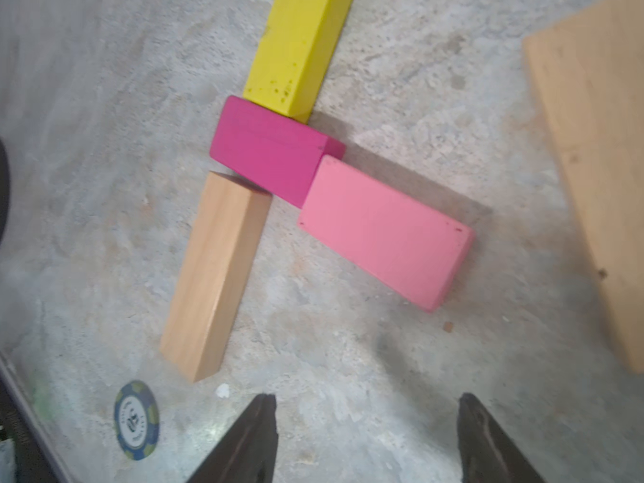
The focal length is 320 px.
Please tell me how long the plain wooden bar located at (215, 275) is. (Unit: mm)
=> Around 93 millimeters, longest side.
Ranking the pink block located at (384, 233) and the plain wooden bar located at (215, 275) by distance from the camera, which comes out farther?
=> the plain wooden bar
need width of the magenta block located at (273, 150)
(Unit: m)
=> The magenta block located at (273, 150): about 0.029 meters.
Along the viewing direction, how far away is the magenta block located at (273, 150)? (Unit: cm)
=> About 13.6 centimeters from the camera.
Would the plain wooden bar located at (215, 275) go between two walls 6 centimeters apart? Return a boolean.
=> true
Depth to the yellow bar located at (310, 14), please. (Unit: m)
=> The depth is 0.130 meters.
